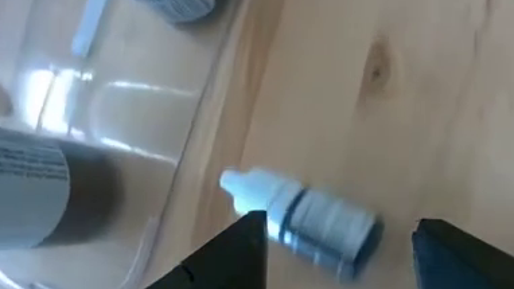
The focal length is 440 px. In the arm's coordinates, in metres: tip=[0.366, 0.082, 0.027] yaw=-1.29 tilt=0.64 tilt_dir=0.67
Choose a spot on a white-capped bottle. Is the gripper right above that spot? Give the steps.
White-capped bottle: pixel (308, 222)
Going straight down, the gripper lands at: (356, 235)
Error right in the image ≈ -0.013 m
Error up in the image ≈ 0.004 m
Image right, in the arm's axes = (cos(yaw), sin(yaw)) = (cos(-1.29), sin(-1.29)) = (0.277, -0.961)
Image up, in the arm's axes = (-sin(yaw), cos(yaw)) = (0.961, 0.277)
Move = error right * image right + error up * image up = -0.013 * (0.277, -0.961) + 0.004 * (0.961, 0.277) = (0.000, 0.014) m
Target = tip + move = (0.366, 0.082) + (0.000, 0.014) = (0.366, 0.096) m
Distance to move = sqrt(0.000^2 + 0.014^2) = 0.014 m
Lined up (within 0.02 m)? 0.014 < 0.02, so yes
